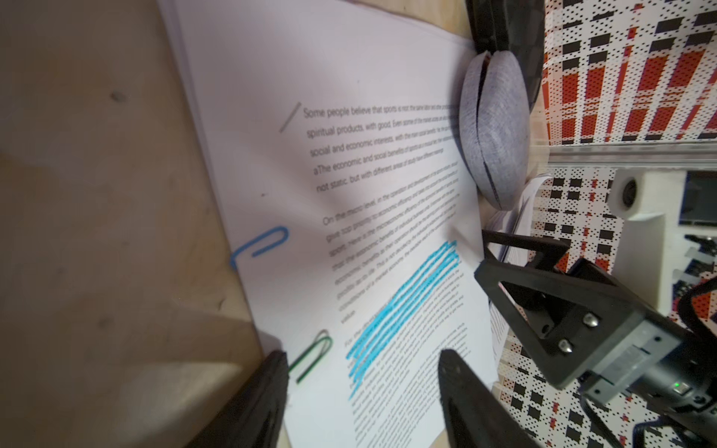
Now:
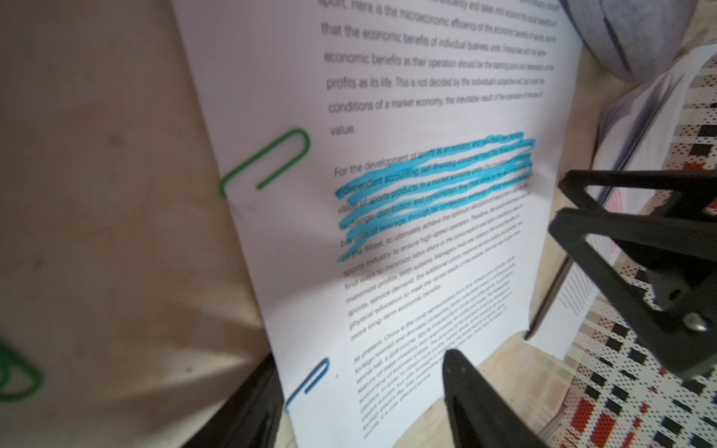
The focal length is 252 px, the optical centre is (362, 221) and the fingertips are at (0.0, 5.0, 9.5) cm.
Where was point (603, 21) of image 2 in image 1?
[483, 163]
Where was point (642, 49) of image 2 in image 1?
[504, 188]
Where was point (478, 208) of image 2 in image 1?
[427, 304]
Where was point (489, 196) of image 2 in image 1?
[432, 291]
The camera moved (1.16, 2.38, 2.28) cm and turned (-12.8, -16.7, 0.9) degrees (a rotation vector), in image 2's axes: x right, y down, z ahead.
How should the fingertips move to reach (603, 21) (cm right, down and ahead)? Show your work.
Same point in image 1: (483, 163)
Lens distortion: small, but non-square pixels can throw off triangulation
Depth ≈ 13.3 cm
Right of the camera ≈ 12.8 cm
Down from the camera ≈ -10.0 cm
From the fingertips = (right, down, depth) - fingertips = (12.8, -10.0, 13.3) - (0.0, 5.0, 9.5) = (12.8, -15.0, 3.8) cm
Would the fingertips close on that exact spot? no
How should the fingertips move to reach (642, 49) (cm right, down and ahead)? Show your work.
Same point in image 1: (504, 188)
Lens distortion: small, but non-square pixels can throw off triangulation
Depth ≈ 13.9 cm
Right of the camera ≈ 15.5 cm
Down from the camera ≈ -8.9 cm
From the fingertips = (right, down, depth) - fingertips = (15.5, -8.9, 13.9) - (0.0, 5.0, 9.5) = (15.5, -13.9, 4.4) cm
Would the fingertips close on that exact spot? no
